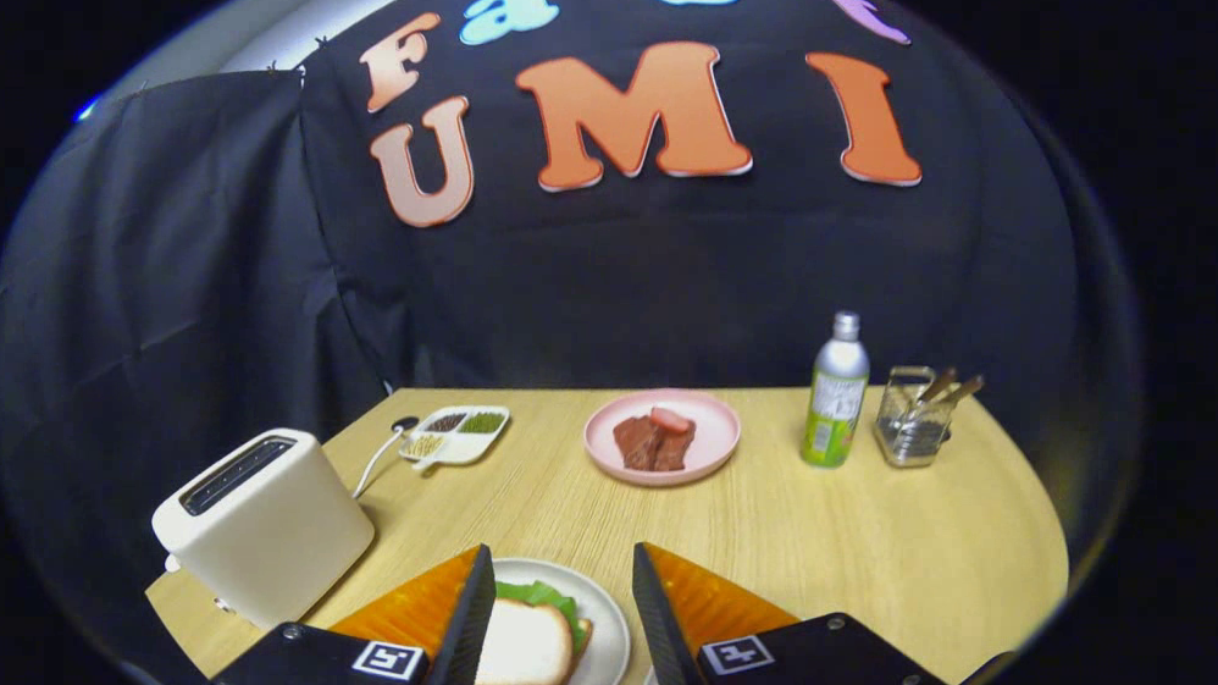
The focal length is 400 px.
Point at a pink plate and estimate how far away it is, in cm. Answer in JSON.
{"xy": [718, 435], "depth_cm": 49.5}
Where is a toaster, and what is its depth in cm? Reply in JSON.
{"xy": [266, 526], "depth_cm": 26.6}
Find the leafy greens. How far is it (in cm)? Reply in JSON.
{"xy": [543, 595], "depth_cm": 29.5}
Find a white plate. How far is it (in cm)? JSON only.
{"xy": [608, 655], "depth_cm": 23.3}
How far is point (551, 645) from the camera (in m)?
0.232
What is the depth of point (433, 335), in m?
0.983
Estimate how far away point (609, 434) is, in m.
0.548
